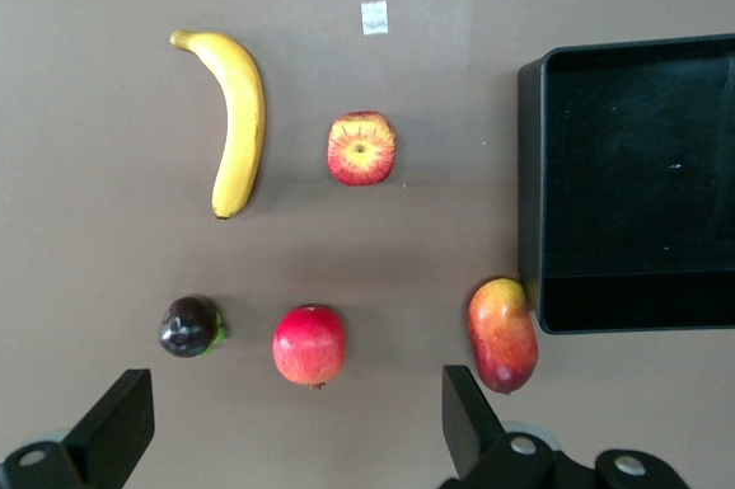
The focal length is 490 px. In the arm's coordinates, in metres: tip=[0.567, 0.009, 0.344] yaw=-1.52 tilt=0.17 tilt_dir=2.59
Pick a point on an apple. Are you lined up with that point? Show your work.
Apple: at (360, 136)
Where the gripper would land: (352, 185)
Offset right in the image ≈ 0.008 m
Offset up in the image ≈ 0.046 m
Image right, in the arm's axes = (cos(yaw), sin(yaw)) = (cos(-1.52), sin(-1.52)) = (0.051, -0.999)
Image up, in the arm's axes = (-sin(yaw), cos(yaw)) = (0.999, 0.051)
Move = offset right × image right + offset up × image up = 0.008 × (0.051, -0.999) + 0.046 × (0.999, 0.051) = (0.046, -0.006) m
New position = tip + move = (0.567, 0.009) + (0.046, -0.006) = (0.613, 0.003) m
Length of the move = √(0.046² + (-0.006)²) = 0.046 m
Lined up (within 0.02 m)? 0.046 ≥ 0.02, so no
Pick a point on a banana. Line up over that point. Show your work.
Banana: at (228, 60)
Where the gripper would land: (352, 185)
Offset right in the image ≈ -0.116 m
Offset up in the image ≈ 0.117 m
Image right, in the arm's axes = (cos(yaw), sin(yaw)) = (cos(-1.52), sin(-1.52)) = (0.051, -0.999)
Image up, in the arm's axes = (-sin(yaw), cos(yaw)) = (0.999, 0.051)
Move = offset right × image right + offset up × image up = -0.116 × (0.051, -0.999) + 0.117 × (0.999, 0.051) = (0.111, 0.122) m
New position = tip + move = (0.567, 0.009) + (0.111, 0.122) = (0.678, 0.131) m
Length of the move = √(0.111² + 0.122²) = 0.165 m
Lined up already (within 0.02 m)? 0.165 ≥ 0.02, so no
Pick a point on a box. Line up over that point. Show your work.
Box: at (626, 123)
Where the gripper would land: (352, 185)
Offset right in the image ≈ 0.265 m
Offset up in the image ≈ 0.049 m
Image right, in the arm's axes = (cos(yaw), sin(yaw)) = (cos(-1.52), sin(-1.52)) = (0.051, -0.999)
Image up, in the arm's axes = (-sin(yaw), cos(yaw)) = (0.999, 0.051)
Move = offset right × image right + offset up × image up = 0.265 × (0.051, -0.999) + 0.049 × (0.999, 0.051) = (0.062, -0.262) m
New position = tip + move = (0.567, 0.009) + (0.062, -0.262) = (0.629, -0.253) m
Length of the move = √(0.062² + (-0.262)²) = 0.269 m
Lined up already (within 0.02 m)? 0.269 ≥ 0.02, so no
